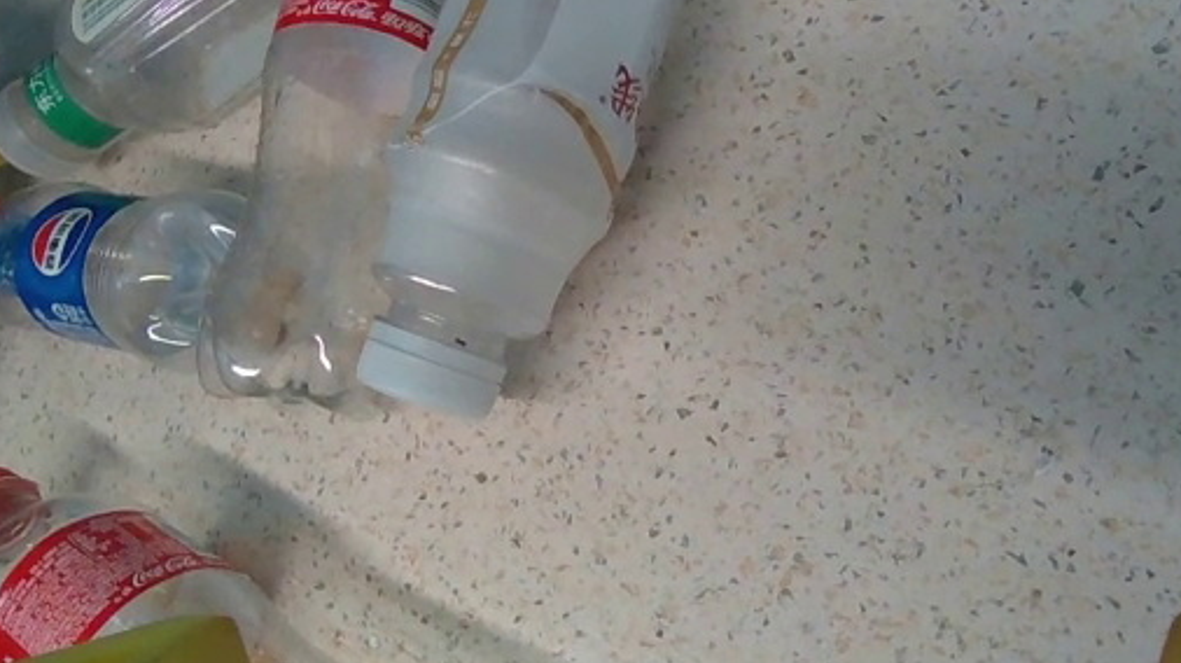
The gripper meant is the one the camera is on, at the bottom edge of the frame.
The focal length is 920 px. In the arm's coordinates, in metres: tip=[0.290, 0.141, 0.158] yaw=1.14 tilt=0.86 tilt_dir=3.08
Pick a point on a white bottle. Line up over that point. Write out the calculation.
White bottle: pixel (509, 159)
Going straight down, the gripper lands at: (933, 639)
Error right in the image: about -0.089 m
Error up in the image: about 0.120 m
Image right, in the arm's axes = (cos(yaw), sin(yaw)) = (cos(1.14), sin(1.14)) = (0.418, 0.909)
Image up, in the arm's axes = (-sin(yaw), cos(yaw)) = (-0.909, 0.418)
Move = error right * image right + error up * image up = -0.089 * (0.418, 0.909) + 0.120 * (-0.909, 0.418) = (-0.146, -0.031) m
New position = tip + move = (0.290, 0.141) + (-0.146, -0.031) = (0.144, 0.110) m
Distance to move = sqrt((-0.146)^2 + (-0.031)^2) = 0.149 m
Already lined up (within 0.02 m)? 0.149 >= 0.02, so no
